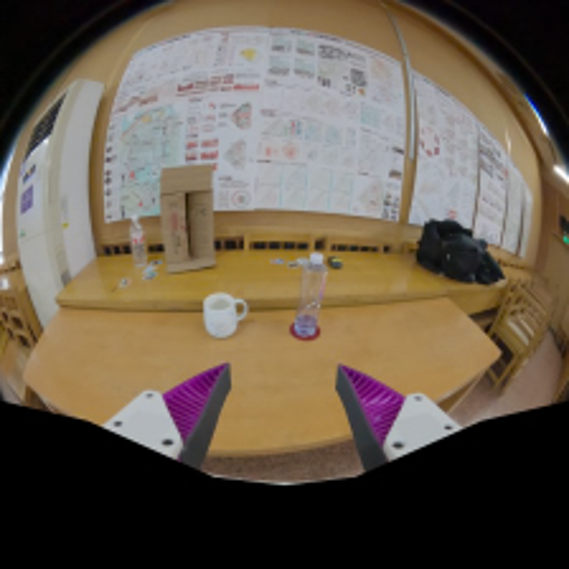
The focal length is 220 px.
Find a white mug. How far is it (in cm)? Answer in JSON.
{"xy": [219, 313], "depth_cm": 54.0}
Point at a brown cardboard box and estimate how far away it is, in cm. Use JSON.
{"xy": [186, 191], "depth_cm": 75.3}
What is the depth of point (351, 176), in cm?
101.4
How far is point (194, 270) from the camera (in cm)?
83.1
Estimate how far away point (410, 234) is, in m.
1.239
